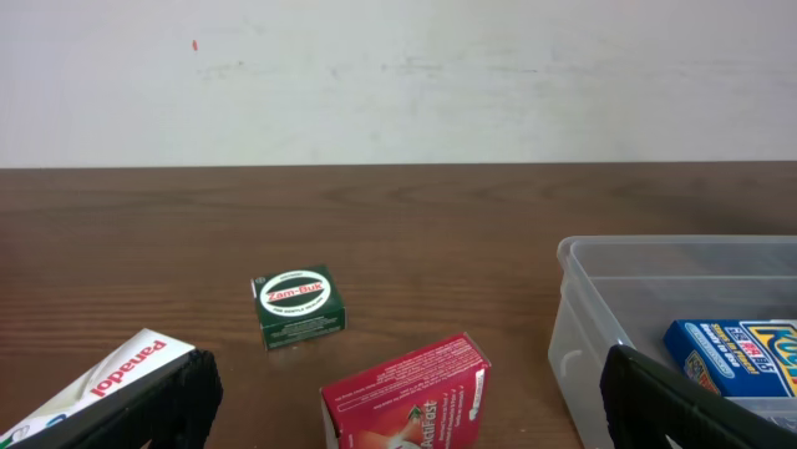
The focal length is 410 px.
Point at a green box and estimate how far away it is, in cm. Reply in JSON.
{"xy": [297, 307], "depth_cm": 31.3}
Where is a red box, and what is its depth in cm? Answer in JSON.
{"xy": [405, 393], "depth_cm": 19.9}
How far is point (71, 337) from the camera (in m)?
0.312
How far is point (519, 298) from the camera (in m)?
0.367
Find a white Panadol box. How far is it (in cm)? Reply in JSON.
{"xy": [107, 373], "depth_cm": 25.6}
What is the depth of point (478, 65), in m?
0.555
